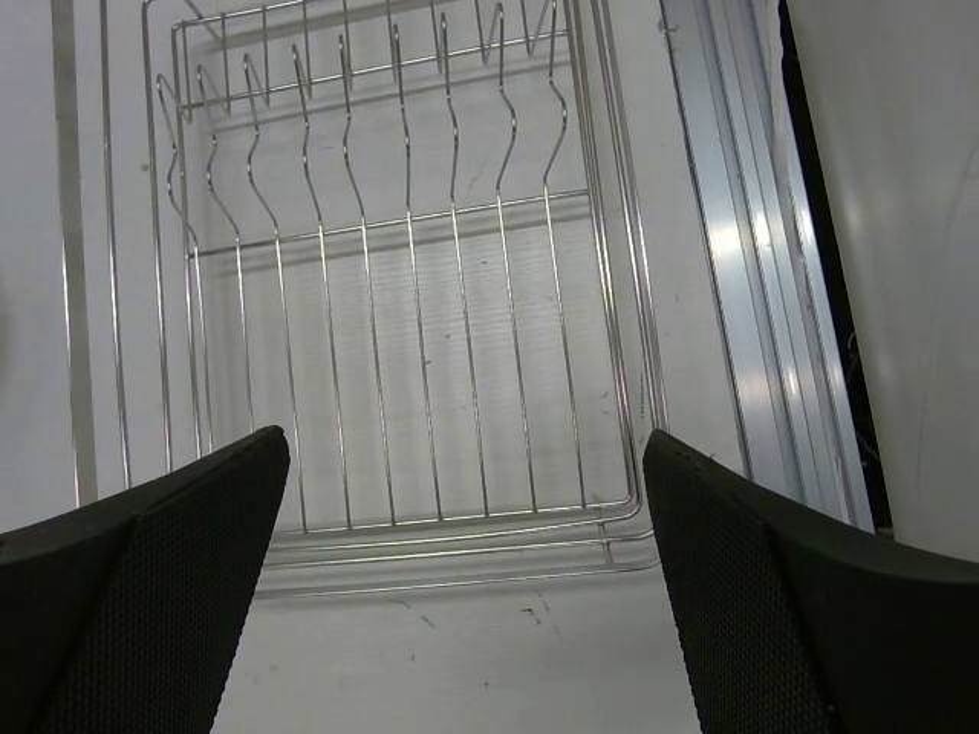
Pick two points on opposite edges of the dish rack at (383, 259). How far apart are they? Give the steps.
Actual size ≈ 38.9 cm
Edge pixels: (109, 298), (649, 298)
Apparent size = 649 - 109 = 540 px
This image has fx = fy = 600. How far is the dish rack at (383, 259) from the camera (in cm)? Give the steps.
Depth = focal length · actual size / apparent size = 600 · 38.9 / 540 = 43.2 cm
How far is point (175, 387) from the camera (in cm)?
43.0
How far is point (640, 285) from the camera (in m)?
0.39
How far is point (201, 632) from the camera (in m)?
0.11
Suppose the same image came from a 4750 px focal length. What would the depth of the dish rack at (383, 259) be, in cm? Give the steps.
Depth = focal length · actual size / apparent size = 4750 · 38.9 / 540 = 342.2 cm
